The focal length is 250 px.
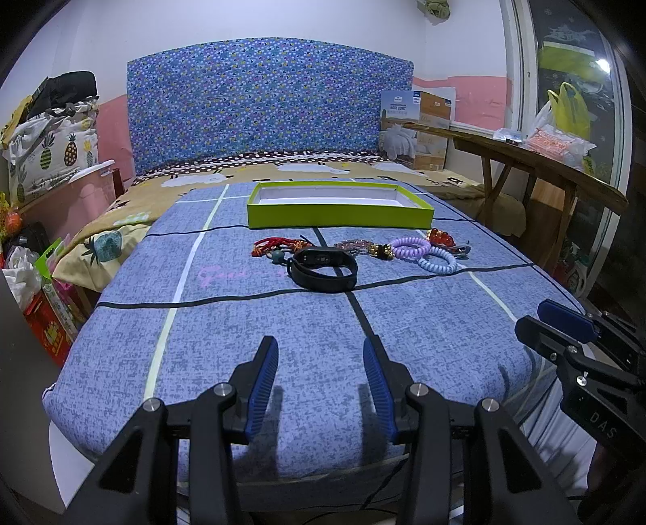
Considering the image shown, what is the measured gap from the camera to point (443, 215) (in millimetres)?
429

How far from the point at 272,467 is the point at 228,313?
12.3 cm

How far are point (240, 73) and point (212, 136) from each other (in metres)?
0.444

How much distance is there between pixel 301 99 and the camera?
4.191 ft

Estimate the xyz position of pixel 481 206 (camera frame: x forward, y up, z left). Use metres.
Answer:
(0.854, 0.301, -0.681)

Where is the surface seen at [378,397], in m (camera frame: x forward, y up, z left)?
(0.087, -0.047, -0.023)

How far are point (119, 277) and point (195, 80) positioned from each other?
149.7 centimetres

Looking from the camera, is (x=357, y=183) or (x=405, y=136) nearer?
(x=357, y=183)

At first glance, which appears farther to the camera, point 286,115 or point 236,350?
point 286,115

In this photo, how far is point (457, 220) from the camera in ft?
1.347

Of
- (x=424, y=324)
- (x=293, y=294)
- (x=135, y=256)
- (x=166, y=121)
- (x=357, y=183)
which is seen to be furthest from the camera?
(x=166, y=121)

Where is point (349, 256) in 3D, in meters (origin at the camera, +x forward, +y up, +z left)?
(0.246, 0.021, -0.030)

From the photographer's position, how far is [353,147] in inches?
61.65

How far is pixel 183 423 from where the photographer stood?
0.062 metres

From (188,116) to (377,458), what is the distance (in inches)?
66.32

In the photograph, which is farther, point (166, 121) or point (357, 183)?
point (166, 121)

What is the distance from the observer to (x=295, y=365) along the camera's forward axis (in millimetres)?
151

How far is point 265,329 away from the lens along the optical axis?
0.177 metres

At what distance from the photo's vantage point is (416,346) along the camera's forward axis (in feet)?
0.551

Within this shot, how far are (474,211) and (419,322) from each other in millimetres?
921

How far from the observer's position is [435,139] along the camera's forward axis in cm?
126.8

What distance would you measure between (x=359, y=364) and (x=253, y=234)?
0.226 meters

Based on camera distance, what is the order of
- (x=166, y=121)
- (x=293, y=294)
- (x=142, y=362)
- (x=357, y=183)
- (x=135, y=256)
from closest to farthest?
(x=142, y=362) → (x=293, y=294) → (x=135, y=256) → (x=357, y=183) → (x=166, y=121)
